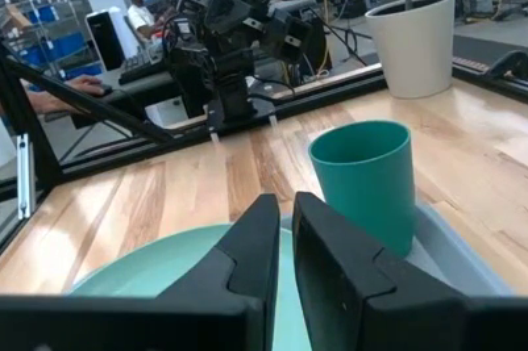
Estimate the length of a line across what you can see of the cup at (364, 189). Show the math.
Real size ≈ 6.7 cm
Endpoints: (324, 193), (414, 186)
Size in the image = sqrt((414 - 324)^2 + (193 - 186)^2) = 90 px
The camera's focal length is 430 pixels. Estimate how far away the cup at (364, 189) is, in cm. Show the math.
Depth = focal length * real size / size in the image = 430 * 6.7 / 90 = 32.0 cm
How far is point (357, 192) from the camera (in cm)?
31.0
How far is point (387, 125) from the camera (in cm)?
34.9
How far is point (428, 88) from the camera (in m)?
0.665
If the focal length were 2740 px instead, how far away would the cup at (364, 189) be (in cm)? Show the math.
Depth = focal length * real size / size in the image = 2740 * 6.7 / 90 = 204.0 cm
